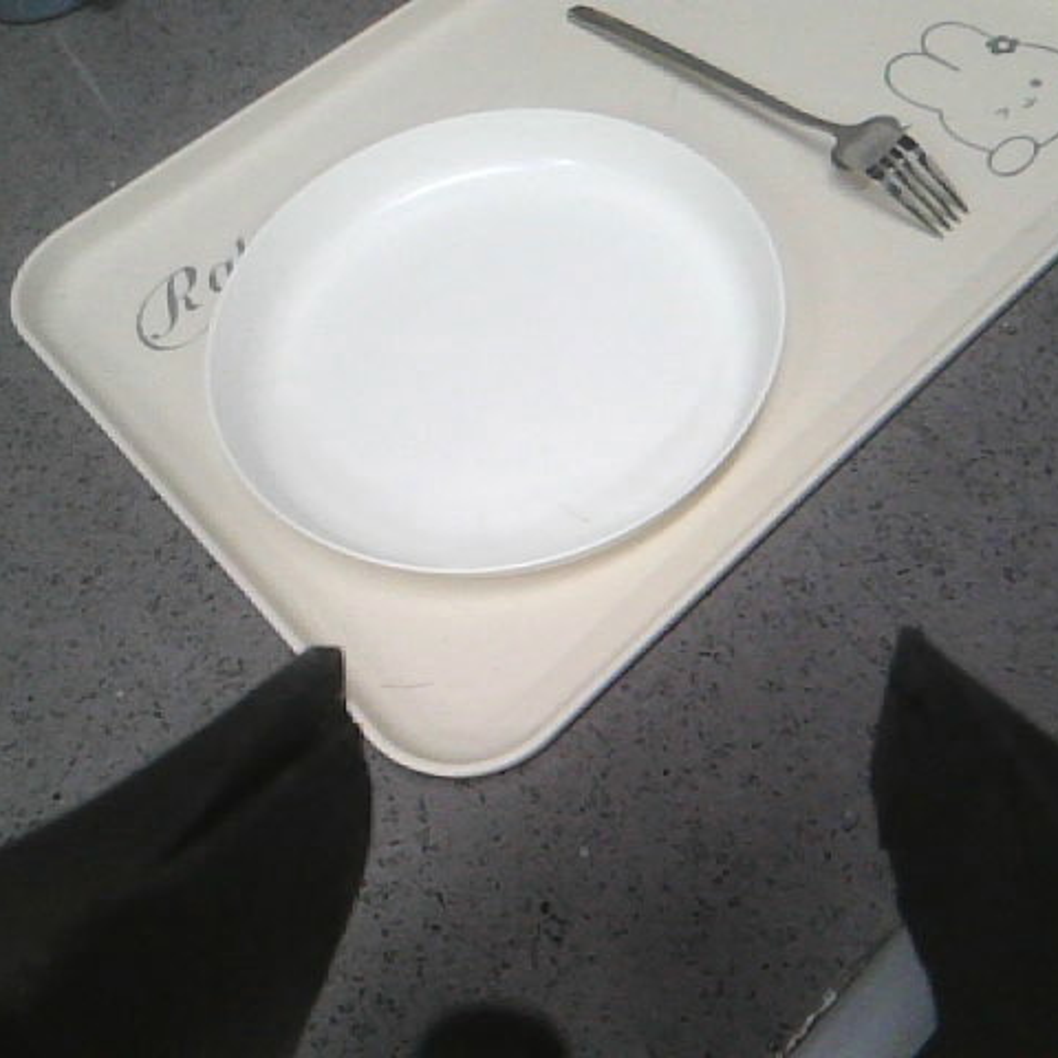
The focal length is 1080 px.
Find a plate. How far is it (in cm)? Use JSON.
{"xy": [499, 340], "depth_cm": 36.3}
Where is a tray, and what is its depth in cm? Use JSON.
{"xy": [474, 671], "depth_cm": 30.4}
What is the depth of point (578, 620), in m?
0.309
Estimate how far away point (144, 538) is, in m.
0.339
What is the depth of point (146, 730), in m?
0.306
